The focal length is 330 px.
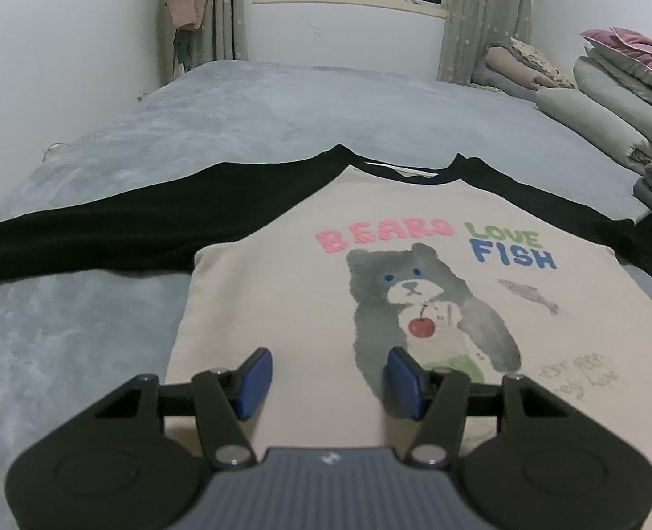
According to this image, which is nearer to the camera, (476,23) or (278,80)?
(278,80)

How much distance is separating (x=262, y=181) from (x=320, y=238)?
99 mm

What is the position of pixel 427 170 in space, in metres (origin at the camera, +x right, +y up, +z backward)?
(0.116, 0.110, -0.364)

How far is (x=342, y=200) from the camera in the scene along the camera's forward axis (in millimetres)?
286

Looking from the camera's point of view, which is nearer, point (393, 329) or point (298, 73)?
point (393, 329)

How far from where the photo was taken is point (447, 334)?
179mm

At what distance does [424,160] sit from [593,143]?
0.912m

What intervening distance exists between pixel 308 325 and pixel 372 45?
2.502 metres

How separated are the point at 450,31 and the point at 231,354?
2.635 meters

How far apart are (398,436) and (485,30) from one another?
2763 millimetres

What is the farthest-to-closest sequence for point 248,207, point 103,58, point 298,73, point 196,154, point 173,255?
point 103,58
point 298,73
point 196,154
point 248,207
point 173,255

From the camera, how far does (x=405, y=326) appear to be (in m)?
0.183

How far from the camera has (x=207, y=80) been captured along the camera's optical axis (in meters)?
0.877

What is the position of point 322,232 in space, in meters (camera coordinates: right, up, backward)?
(-0.003, 0.024, -0.249)

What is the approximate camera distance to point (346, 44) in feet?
6.673

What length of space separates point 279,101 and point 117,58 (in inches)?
59.69

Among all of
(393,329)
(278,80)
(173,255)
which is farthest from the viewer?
(278,80)

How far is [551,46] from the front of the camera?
1.666 m

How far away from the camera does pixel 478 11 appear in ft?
5.647

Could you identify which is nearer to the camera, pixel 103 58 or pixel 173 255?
pixel 173 255

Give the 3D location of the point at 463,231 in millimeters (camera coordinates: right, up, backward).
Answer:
(116, 30, -266)

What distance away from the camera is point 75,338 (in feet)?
0.511

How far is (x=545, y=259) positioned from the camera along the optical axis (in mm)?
243
